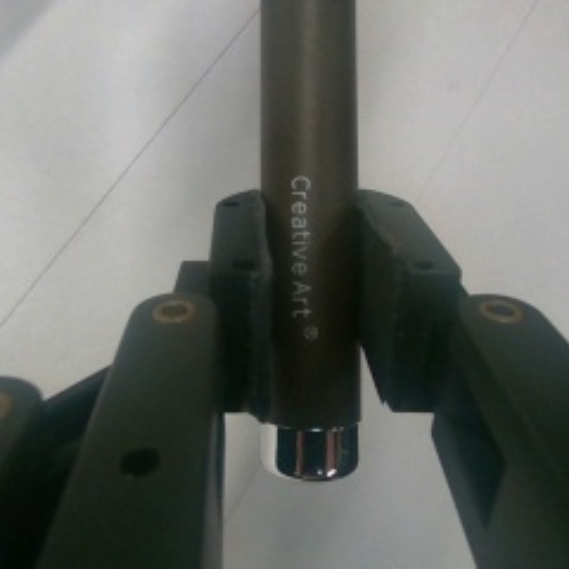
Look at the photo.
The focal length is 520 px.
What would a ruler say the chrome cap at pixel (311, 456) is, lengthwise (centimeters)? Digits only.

1.9

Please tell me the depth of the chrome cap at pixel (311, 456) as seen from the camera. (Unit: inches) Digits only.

3.8

